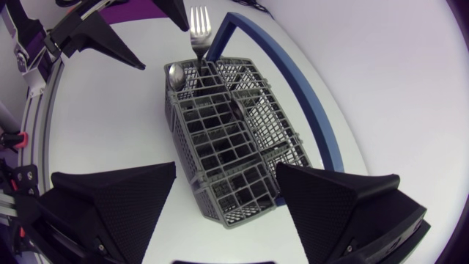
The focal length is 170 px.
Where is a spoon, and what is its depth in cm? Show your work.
Pixel: (174, 73)
Edge pixels: (175, 63), (178, 90)
Apparent span = √((178 − 175)² + (90 − 63)²) = 27 px
Real span ≈ 3.2 cm
Depth = focal length × real span ÷ apparent span = 170 × 3.2 ÷ 27 = 20.1 cm
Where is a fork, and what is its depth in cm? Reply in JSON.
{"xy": [198, 26], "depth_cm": 16.5}
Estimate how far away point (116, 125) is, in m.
0.259
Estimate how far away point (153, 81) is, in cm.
32.7
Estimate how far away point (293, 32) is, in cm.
67.1
